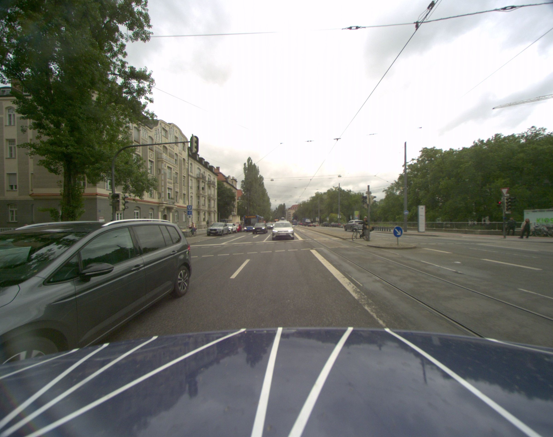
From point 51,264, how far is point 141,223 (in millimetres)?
32119

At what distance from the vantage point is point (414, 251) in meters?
10.1

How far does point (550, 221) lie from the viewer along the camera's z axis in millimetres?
21438

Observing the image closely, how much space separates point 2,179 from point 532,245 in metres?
50.1

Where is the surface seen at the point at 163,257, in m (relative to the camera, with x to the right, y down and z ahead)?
(-2.12, 0.73, 3.94)

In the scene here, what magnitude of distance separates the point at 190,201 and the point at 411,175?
67.9 meters

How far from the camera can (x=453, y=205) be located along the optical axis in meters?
47.1

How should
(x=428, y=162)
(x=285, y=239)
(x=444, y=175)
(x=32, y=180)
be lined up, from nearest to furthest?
(x=285, y=239) → (x=32, y=180) → (x=444, y=175) → (x=428, y=162)

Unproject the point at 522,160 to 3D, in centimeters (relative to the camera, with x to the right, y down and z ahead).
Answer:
(4902, -1148, 4082)

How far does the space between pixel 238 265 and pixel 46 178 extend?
2942 cm

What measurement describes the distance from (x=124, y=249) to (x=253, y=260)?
20.5 feet

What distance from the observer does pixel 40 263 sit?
3.21 m

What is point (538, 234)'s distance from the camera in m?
18.6

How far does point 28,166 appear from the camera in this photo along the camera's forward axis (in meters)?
24.9

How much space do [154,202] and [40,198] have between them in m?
12.0

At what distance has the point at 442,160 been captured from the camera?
55.0m

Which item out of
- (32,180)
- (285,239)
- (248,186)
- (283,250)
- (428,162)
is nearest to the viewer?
(283,250)

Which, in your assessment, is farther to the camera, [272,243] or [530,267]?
[272,243]

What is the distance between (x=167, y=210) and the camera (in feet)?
123

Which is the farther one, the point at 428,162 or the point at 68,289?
the point at 428,162

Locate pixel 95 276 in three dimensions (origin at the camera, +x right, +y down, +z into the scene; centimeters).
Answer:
(-251, 81, 293)

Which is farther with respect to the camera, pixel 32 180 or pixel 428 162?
pixel 428 162

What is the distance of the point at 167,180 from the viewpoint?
36349 millimetres
